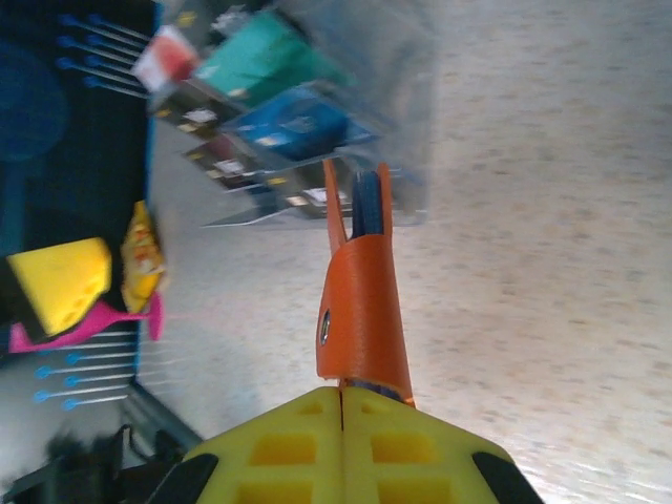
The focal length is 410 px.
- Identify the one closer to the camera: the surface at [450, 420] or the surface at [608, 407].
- the surface at [608, 407]
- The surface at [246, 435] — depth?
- around 6.9cm
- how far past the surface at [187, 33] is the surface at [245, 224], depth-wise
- around 15.4cm
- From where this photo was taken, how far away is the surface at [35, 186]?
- around 65.3cm
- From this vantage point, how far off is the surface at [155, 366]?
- around 59.3cm
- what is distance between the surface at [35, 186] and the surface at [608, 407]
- around 79.0cm
